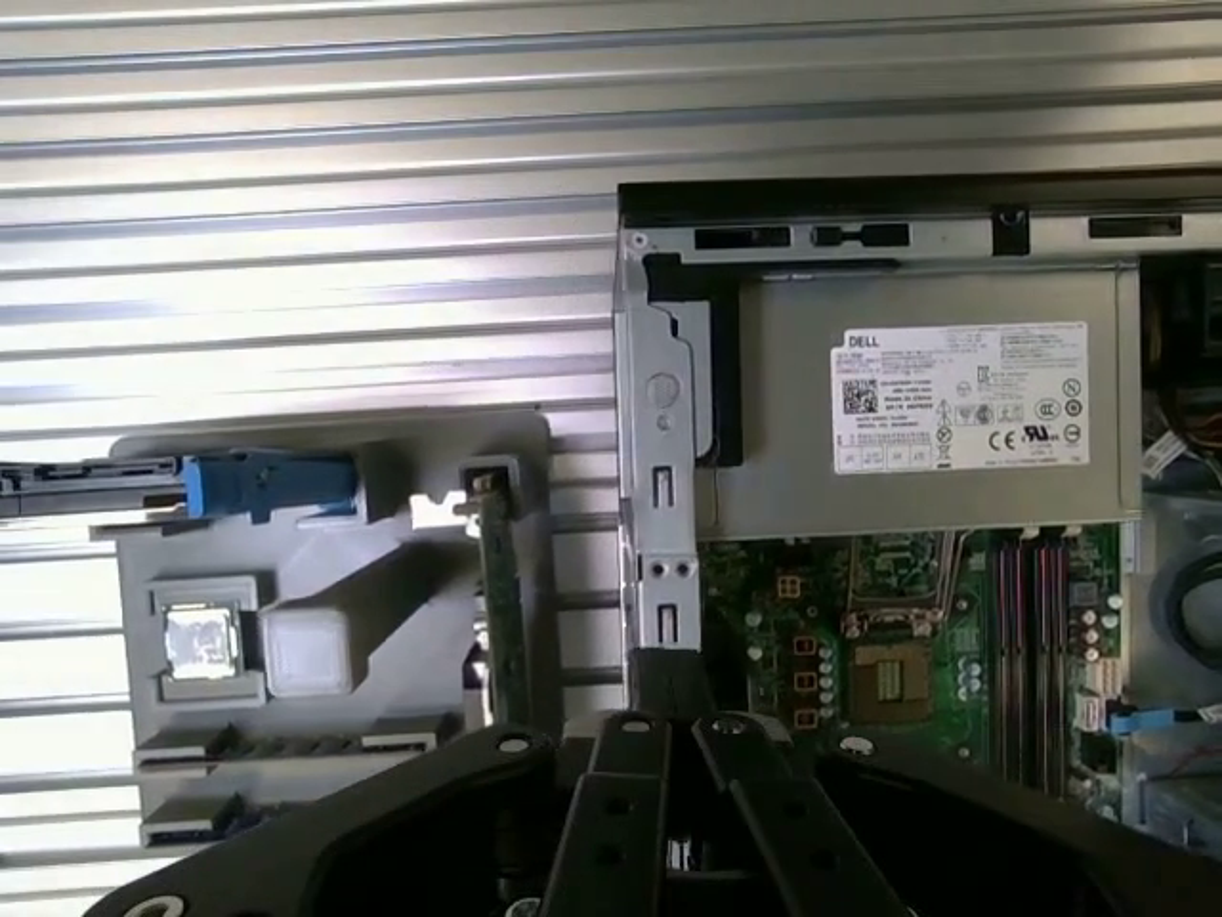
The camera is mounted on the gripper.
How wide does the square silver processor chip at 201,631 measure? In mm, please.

36

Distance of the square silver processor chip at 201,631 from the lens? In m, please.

0.363

